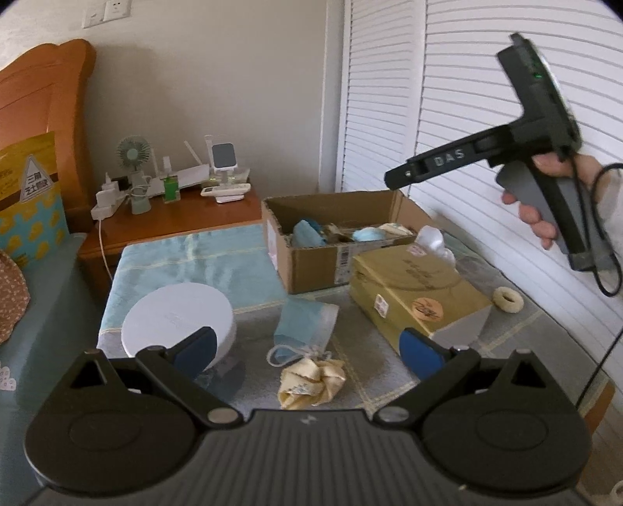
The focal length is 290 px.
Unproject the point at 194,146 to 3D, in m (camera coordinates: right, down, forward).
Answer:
(-0.375, -0.382, 0.860)

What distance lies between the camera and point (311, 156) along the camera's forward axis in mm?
1026

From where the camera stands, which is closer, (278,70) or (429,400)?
(429,400)

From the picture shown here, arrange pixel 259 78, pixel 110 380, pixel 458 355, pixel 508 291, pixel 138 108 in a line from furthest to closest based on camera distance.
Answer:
1. pixel 259 78
2. pixel 138 108
3. pixel 508 291
4. pixel 458 355
5. pixel 110 380

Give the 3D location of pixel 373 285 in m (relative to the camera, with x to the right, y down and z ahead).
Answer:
(0.067, 0.024, 0.288)

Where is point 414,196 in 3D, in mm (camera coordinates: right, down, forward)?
(238, -144, 605)

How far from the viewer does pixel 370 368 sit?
0.260 metres

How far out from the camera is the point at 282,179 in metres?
1.036

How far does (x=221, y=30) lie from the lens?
68.1cm

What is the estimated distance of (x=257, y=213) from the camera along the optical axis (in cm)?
68.1

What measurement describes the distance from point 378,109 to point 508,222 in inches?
20.07

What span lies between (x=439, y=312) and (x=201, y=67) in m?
0.944

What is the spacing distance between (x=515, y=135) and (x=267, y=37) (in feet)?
3.039

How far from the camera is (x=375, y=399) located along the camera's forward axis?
0.229 metres

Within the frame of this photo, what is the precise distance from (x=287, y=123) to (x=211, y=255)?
70.2cm

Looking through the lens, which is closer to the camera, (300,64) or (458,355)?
(458,355)

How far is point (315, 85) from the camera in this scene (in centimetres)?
88.3

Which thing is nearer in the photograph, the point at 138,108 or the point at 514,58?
the point at 514,58

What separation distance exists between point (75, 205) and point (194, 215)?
385 millimetres

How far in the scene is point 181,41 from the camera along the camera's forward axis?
0.655 meters

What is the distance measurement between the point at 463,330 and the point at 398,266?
9.7cm

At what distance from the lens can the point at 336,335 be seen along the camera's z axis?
0.965 ft

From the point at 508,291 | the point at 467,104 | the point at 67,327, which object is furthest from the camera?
the point at 67,327
